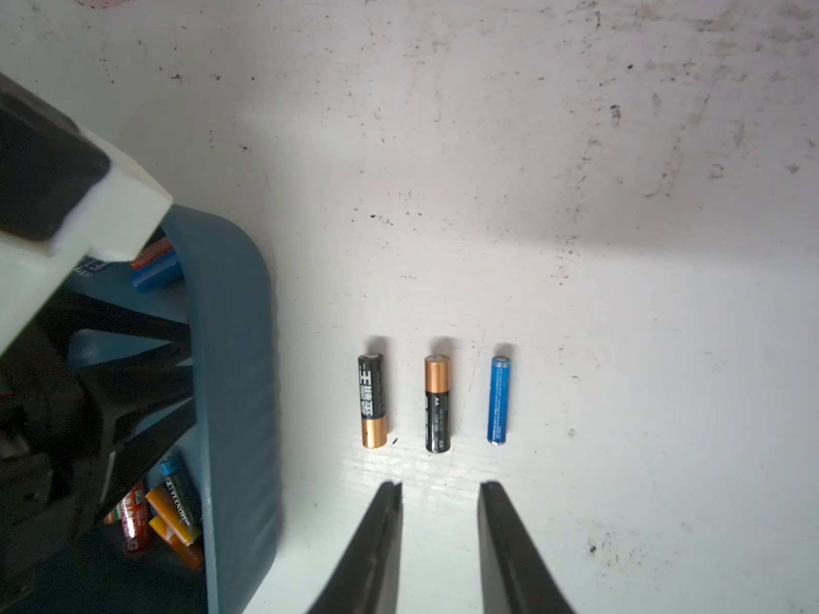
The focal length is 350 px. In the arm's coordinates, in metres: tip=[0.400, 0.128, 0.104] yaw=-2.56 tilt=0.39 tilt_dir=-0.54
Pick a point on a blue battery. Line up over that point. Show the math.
Blue battery: at (500, 363)
Spot straight below the gripper: (464, 383)
Error right in the picture ≈ 0.019 m
Error up in the picture ≈ 0.014 m
Picture right, in the arm's axes = (cos(yaw), sin(yaw)) = (cos(-2.56), sin(-2.56)) = (-0.836, -0.549)
Picture up, in the arm's axes = (-sin(yaw), cos(yaw)) = (0.549, -0.836)
Move = error right · picture right + error up · picture up = 0.019 · (-0.836, -0.549) + 0.014 · (0.549, -0.836) = (-0.008, -0.022) m
Target = tip + move = (0.400, 0.128) + (-0.008, -0.022) = (0.392, 0.106) m
Distance to move = √((-0.008)² + (-0.022)²) = 0.023 m
Lined up already (within 0.02 m)? 0.023 ≥ 0.02, so no
